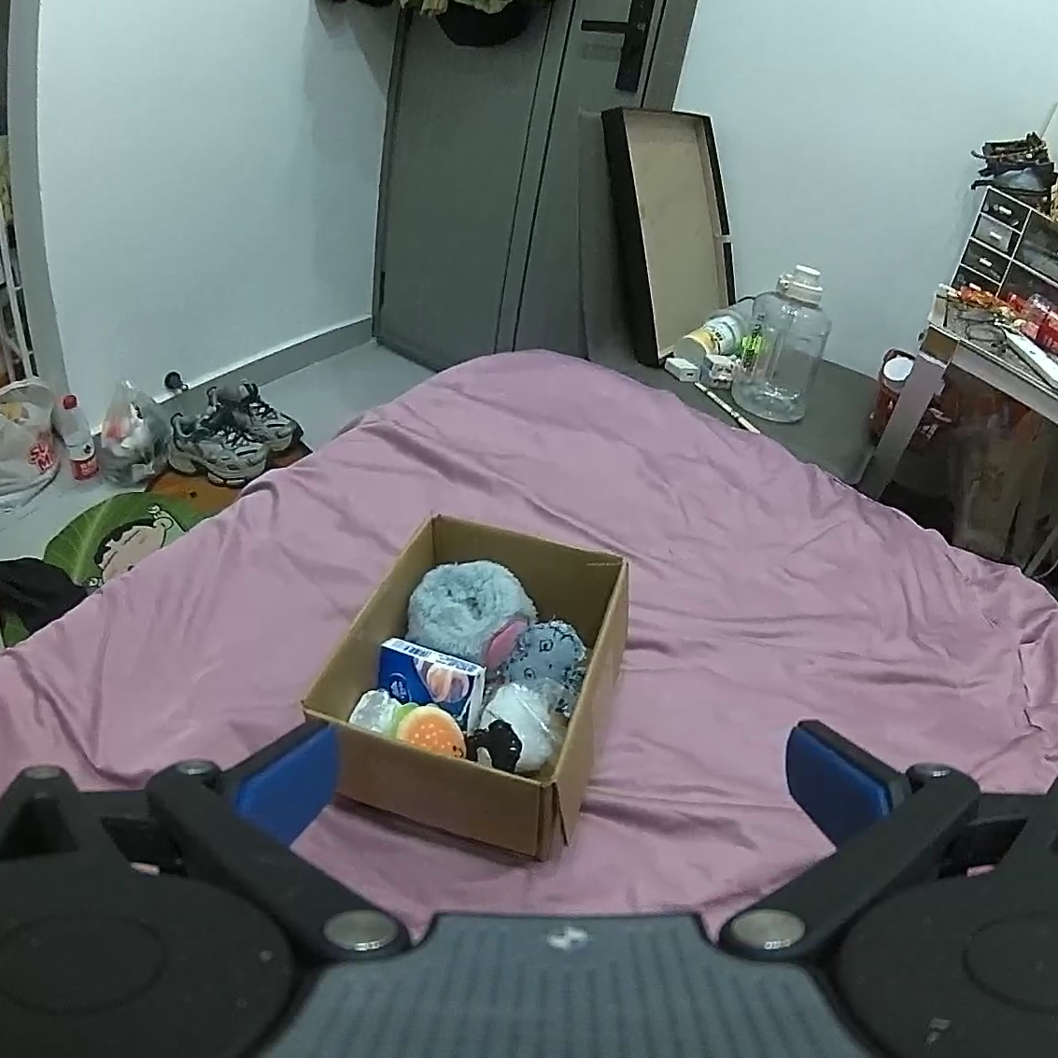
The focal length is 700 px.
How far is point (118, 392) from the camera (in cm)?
114.4
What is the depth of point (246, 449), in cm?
125.6
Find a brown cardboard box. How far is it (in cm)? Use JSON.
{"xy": [471, 783], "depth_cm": 34.9}
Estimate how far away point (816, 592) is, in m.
0.63
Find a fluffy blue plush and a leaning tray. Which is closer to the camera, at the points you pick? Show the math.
Fluffy blue plush: at (466, 601), depth: about 47.3 cm
Leaning tray: at (670, 228), depth: about 103.0 cm
Depths: 47.3 < 103.0
Answer: fluffy blue plush
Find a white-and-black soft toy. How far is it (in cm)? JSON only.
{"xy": [521, 733], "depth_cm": 41.2}
